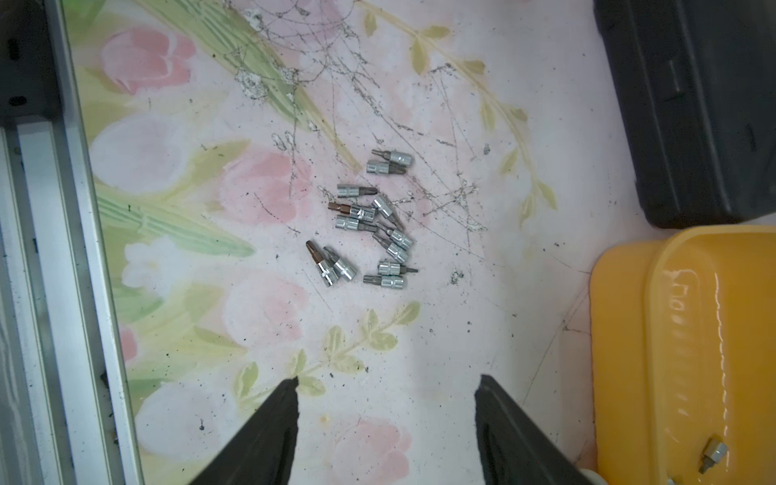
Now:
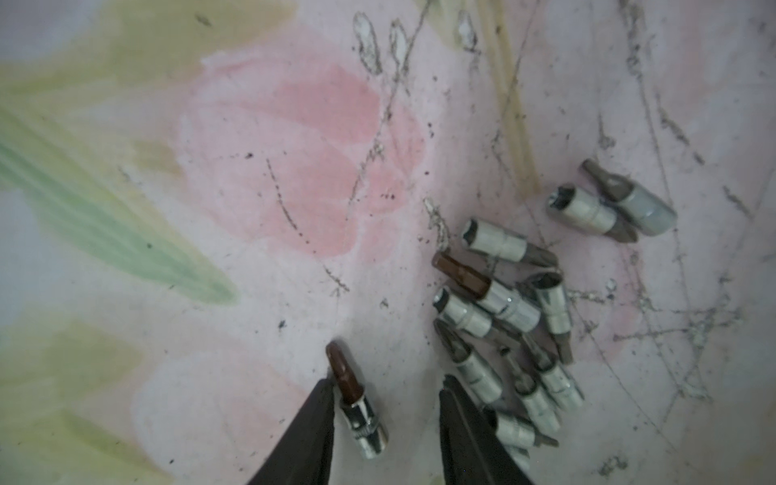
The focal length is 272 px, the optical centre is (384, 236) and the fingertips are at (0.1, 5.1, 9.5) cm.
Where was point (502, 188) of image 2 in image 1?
[346, 172]
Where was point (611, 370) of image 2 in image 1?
[429, 229]
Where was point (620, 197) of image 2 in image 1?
[389, 158]
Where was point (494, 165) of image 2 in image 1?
[340, 165]
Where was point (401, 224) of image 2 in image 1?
[312, 199]
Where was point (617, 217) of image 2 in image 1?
[390, 165]
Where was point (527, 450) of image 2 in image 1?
[401, 277]
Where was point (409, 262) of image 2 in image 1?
[320, 212]
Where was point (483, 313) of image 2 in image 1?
[353, 219]
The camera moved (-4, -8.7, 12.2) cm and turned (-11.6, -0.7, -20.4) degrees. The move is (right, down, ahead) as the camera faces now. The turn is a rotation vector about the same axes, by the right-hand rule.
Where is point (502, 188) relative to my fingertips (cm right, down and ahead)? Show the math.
In image 1: (346, 172)
Lens distortion: small
Without the rotation = (346, 172) rotated by (11.6, 0.7, 20.4) degrees = (383, 102)
Shift in x = 383 - 502 = -119 px
Pixels from centre = 383 - 384 = -1 px
Depth = (focal length × move right - pixels from centre × move ahead) / shift = (272 × (-4) - (-1) × 12.2) / (-119) = (-1088 - (-12.2)) / (-119) = -1075.8 / (-119) = 9.0 cm
Right of the camera = (x - centre x) × depth / focal length = (502 - 384) × 9.0 / 272 = 3.9 cm
Down from the camera = (y - centre y) × depth / focal length = (188 - 236) × 9.0 / 272 = -1.6 cm
From the fingertips = (right, down, depth) - fingertips = (3.9, -1.6, 9.0) - (0.1, 5.1, 9.5) = (3.8, -6.7, -0.5) cm
Between the fingers? no
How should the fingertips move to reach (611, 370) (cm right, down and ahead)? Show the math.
In image 1: (429, 229)
Lens distortion: small
Without the rotation = (429, 229) rotated by (11.6, 0.7, 20.4) degrees = (443, 191)
Shift in y = 191 - 370 = -179 px
Pixels from centre = 191 - 236 = -45 px
Depth = (focal length × move down - pixels from centre × move ahead) / shift = (272 × (-8.7) - (-45) × 12.2) / (-179) = (-2366.4 - (-549)) / (-179) = -1817.4 / (-179) = 10.2 cm
Right of the camera ≈ 8.5 cm
Down from the camera ≈ 4.7 cm
From the fingertips = (right, down, depth) - fingertips = (8.5, 4.7, 10.2) - (0.1, 5.1, 9.5) = (8.4, -0.4, 0.7) cm
Between the fingers? no
